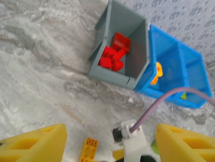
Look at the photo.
<question>Give me the depth of point [163, 61]. Report lengths in centimeters.</question>
<answer>55.7 centimeters</answer>
<question>Is the distance from the camera to the red bricks at [112, 55] smaller than the distance from the camera to point [158, 6]? (Y/N)</question>
<answer>Y</answer>
<question>I need the actual distance from the red bricks at [112, 55] to point [113, 21], not the on-screen one. Report lengths in centimeters.</question>
<answer>13.3 centimeters</answer>
<question>In this picture, how far from the camera is point [204, 22]? Report lengths in centimeters.</question>
<answer>63.7 centimeters</answer>
<question>distance from camera to point [87, 155]? Report lengths in centimeters.</question>
<answer>30.8 centimeters</answer>
<question>Point [113, 21] closer than 20 centimeters to the lens? (Y/N)</question>
<answer>N</answer>
<question>is point [92, 88] closer than 87 centimeters to the camera
(Y/N)</question>
<answer>Y</answer>
